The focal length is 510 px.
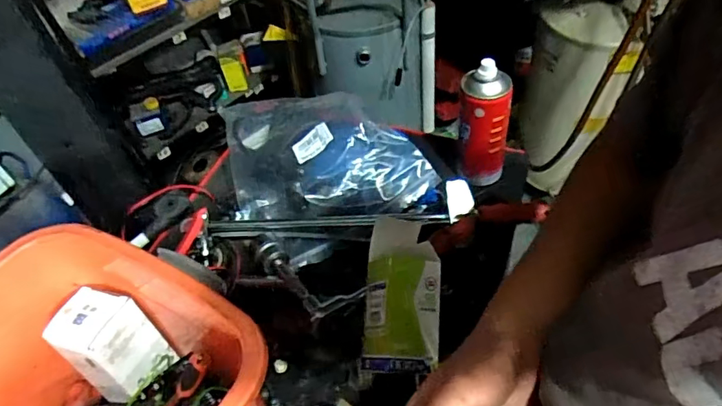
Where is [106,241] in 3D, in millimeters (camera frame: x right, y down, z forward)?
(-213, 32, 439)

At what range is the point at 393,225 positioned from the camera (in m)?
0.561

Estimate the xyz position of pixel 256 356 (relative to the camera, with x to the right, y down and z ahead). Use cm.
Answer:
(-7.2, 10.8, 36.0)

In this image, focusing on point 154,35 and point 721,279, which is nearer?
point 721,279

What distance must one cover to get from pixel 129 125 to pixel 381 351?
1.426 m

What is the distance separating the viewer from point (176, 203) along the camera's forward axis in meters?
0.694

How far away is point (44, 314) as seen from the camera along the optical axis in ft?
1.574

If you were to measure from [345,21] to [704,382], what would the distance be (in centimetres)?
141.8

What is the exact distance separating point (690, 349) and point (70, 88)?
5.480 feet

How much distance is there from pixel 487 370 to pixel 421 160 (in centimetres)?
38.9

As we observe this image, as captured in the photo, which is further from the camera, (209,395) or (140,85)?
(140,85)

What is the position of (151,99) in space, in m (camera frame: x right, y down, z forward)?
(-0.716, -0.355, 1.792)

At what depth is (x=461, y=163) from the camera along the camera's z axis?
720mm

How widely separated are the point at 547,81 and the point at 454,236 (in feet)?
3.283

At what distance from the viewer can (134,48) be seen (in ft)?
5.526

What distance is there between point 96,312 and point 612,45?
1.352 metres

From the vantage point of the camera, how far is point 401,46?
152.7 cm

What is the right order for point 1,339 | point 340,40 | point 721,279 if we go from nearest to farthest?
1. point 721,279
2. point 1,339
3. point 340,40

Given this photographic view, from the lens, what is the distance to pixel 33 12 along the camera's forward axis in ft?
3.940

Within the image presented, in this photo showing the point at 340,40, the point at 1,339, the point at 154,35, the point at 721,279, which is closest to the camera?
the point at 721,279

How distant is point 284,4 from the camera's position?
1.626 metres

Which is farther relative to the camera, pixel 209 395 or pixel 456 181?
pixel 456 181

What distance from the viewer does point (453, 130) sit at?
220.2 centimetres
